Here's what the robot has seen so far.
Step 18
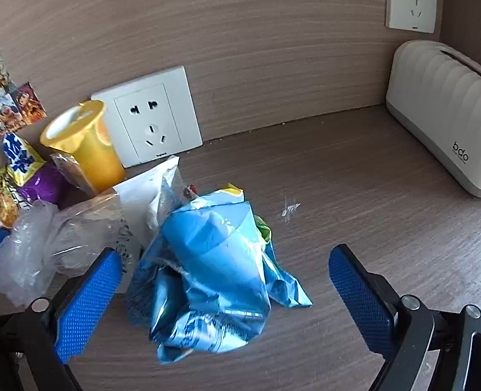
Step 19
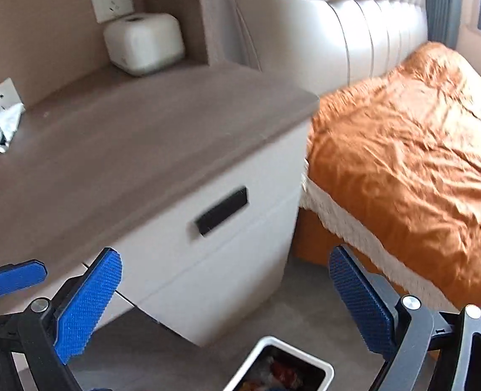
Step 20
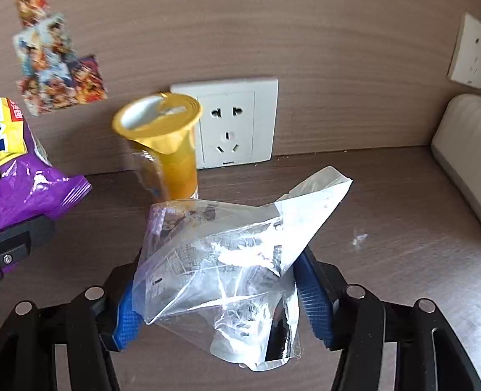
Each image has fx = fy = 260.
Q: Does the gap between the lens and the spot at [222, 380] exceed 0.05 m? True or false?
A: true
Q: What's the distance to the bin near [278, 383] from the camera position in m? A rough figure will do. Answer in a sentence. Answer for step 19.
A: Relative to the camera, the bin near [278, 383] sits at a depth of 0.65 m.
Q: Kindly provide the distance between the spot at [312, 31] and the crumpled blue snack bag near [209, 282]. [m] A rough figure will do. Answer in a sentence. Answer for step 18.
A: The distance separating the spot at [312, 31] and the crumpled blue snack bag near [209, 282] is roughly 0.22 m.
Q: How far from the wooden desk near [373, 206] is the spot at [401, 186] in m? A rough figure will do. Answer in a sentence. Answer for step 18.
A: distance from the spot at [401, 186] to the wooden desk near [373, 206] is roughly 0.04 m
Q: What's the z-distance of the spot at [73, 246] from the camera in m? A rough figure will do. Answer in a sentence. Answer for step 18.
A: The camera sees the spot at [73, 246] at a depth of 0.13 m.
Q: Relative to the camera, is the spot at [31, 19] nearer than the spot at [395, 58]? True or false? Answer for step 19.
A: true
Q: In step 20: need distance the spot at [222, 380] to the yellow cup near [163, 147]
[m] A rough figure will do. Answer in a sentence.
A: The straight-line distance between the spot at [222, 380] and the yellow cup near [163, 147] is 0.14 m.
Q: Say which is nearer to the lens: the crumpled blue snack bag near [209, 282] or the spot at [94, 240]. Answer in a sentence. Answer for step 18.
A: From the camera's viewpoint, the closer of the crumpled blue snack bag near [209, 282] and the spot at [94, 240] is the crumpled blue snack bag near [209, 282].
